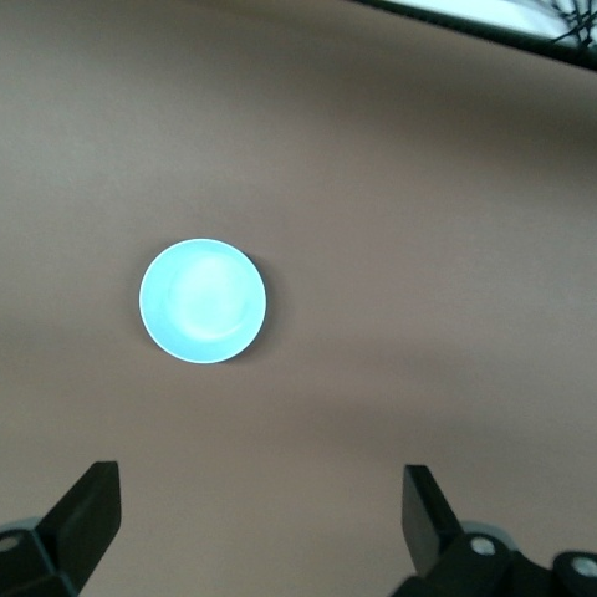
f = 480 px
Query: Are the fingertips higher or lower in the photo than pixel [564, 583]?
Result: higher
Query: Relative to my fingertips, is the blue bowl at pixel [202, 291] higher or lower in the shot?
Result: higher
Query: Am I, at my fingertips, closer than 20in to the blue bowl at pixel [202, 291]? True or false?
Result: true
